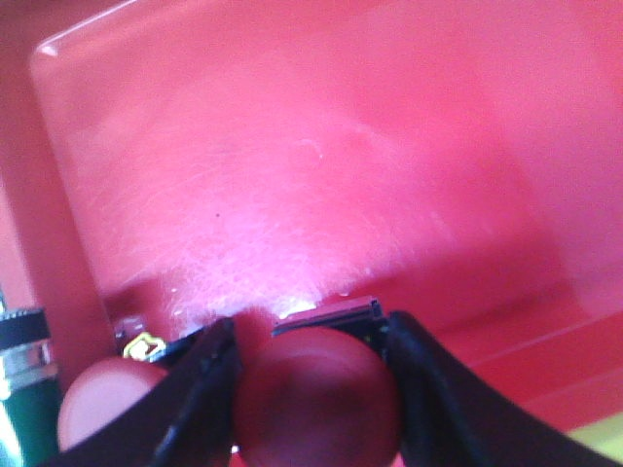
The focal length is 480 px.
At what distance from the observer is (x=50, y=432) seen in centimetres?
15.8

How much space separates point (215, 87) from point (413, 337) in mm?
169

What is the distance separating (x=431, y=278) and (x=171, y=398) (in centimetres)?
14.6

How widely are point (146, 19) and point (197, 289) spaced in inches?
5.24

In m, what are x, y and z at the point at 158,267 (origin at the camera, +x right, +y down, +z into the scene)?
(-0.070, 0.021, 0.222)

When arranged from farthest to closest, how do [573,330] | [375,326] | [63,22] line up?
1. [63,22]
2. [573,330]
3. [375,326]

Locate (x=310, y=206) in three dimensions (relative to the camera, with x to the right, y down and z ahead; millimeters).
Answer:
(1, -7, 215)

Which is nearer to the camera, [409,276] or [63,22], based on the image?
[409,276]

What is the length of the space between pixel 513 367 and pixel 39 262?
0.654 ft

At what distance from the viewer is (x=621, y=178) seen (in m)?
0.20

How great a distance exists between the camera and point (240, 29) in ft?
0.75

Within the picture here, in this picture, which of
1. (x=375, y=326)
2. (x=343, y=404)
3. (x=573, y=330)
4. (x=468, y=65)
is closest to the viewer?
(x=343, y=404)

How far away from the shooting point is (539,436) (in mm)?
65

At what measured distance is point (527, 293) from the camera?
0.20m

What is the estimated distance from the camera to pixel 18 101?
0.23 metres

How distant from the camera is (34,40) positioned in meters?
0.24

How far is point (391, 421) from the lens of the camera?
9.5 centimetres

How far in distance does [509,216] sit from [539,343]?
52mm

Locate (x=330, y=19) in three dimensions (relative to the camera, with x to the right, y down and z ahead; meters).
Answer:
(0.010, -0.093, 0.223)

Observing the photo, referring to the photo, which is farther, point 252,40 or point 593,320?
point 252,40

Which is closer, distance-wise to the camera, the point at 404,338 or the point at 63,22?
the point at 404,338

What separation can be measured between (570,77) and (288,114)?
12.2 centimetres

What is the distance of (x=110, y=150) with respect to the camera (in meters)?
0.23
